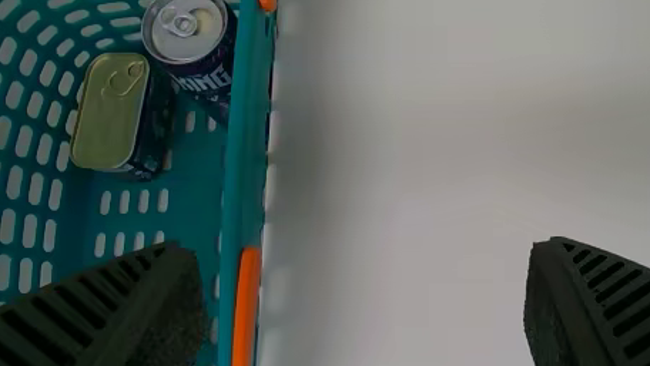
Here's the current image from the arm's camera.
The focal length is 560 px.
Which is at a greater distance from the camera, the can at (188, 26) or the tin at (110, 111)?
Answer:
The tin
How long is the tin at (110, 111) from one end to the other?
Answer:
About 0.102 meters
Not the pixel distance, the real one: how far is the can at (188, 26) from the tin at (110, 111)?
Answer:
About 0.156 meters
